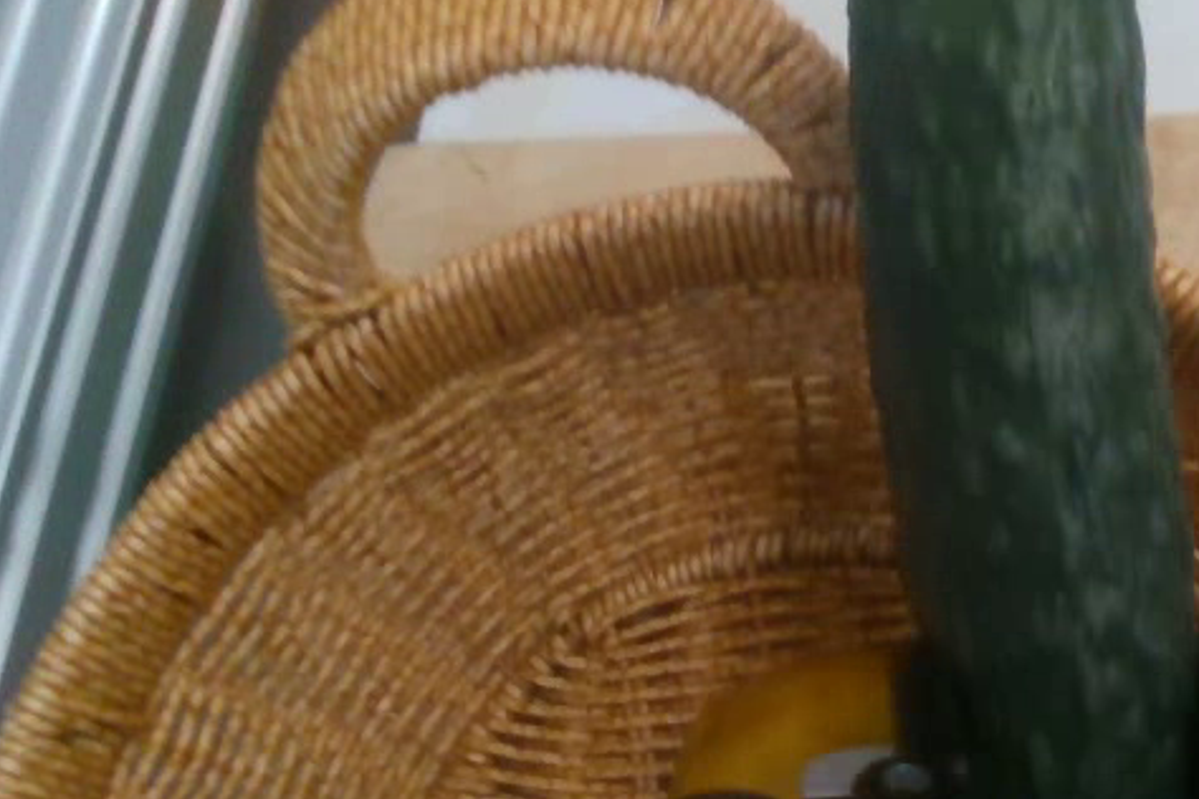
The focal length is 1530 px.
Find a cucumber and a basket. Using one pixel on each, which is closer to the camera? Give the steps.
Cucumber: at (1018, 370), depth ≈ 15.6 cm
Basket: at (413, 701), depth ≈ 30.2 cm
Depths: 15.6 < 30.2
Closer: cucumber
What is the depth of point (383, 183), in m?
0.357
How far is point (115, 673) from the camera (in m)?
0.267
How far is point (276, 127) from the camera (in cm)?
24.4
